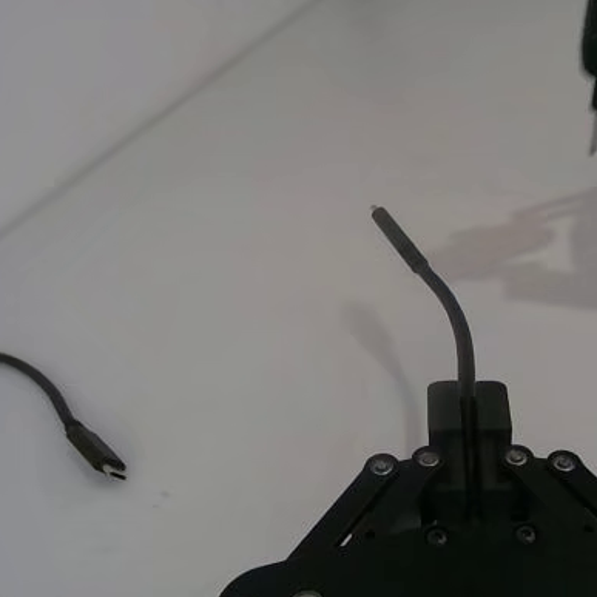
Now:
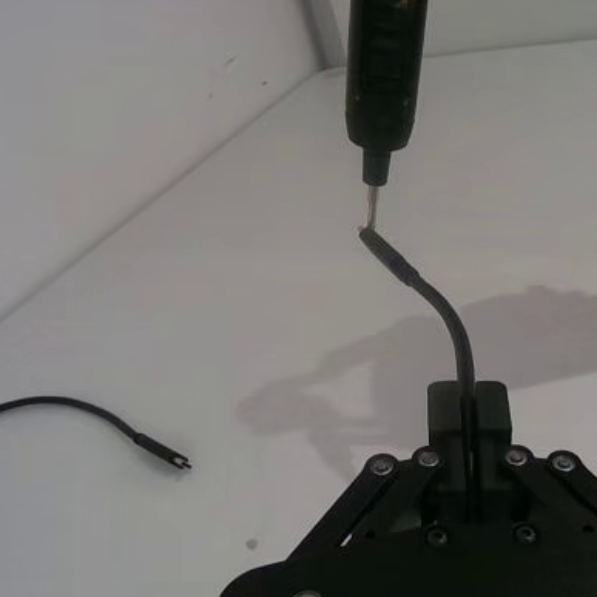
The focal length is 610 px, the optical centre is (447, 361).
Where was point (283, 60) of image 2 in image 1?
out of view
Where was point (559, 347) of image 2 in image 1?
out of view
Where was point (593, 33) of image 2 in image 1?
out of view
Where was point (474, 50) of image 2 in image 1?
out of view
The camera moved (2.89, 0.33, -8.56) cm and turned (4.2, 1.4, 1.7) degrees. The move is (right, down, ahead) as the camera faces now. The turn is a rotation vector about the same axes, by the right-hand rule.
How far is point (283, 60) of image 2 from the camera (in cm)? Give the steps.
In image 1: out of view, so can't triangulate
Depth ≈ 75.2 cm
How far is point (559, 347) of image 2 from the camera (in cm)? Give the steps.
In image 1: out of view, so can't triangulate
Depth ≈ 32.5 cm
